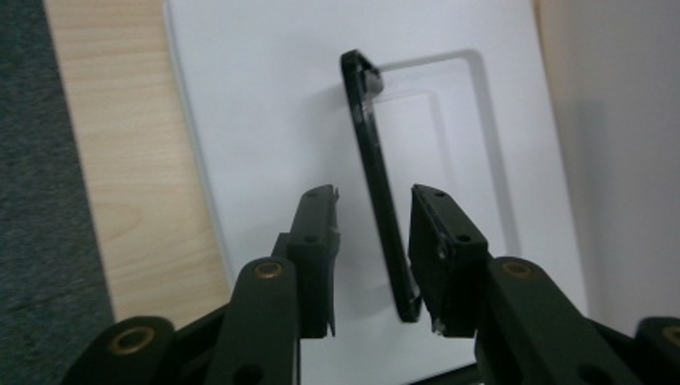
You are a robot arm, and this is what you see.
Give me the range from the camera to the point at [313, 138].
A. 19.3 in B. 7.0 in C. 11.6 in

B

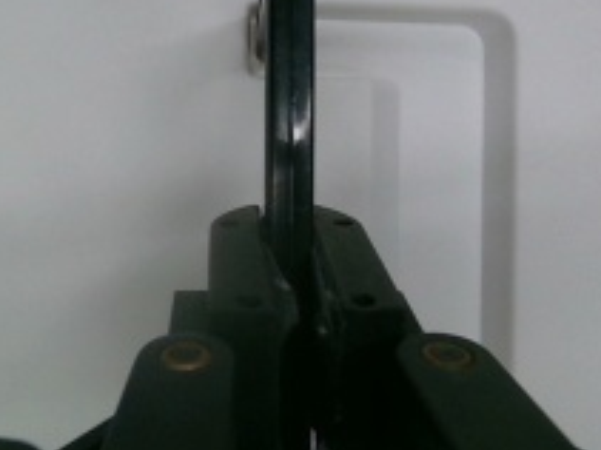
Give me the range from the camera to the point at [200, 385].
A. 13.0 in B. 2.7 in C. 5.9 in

B

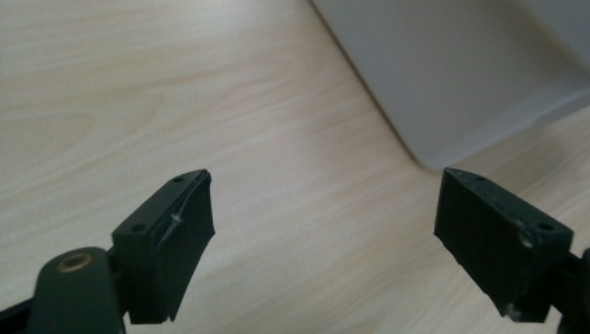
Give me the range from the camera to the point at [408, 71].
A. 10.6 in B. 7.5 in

B

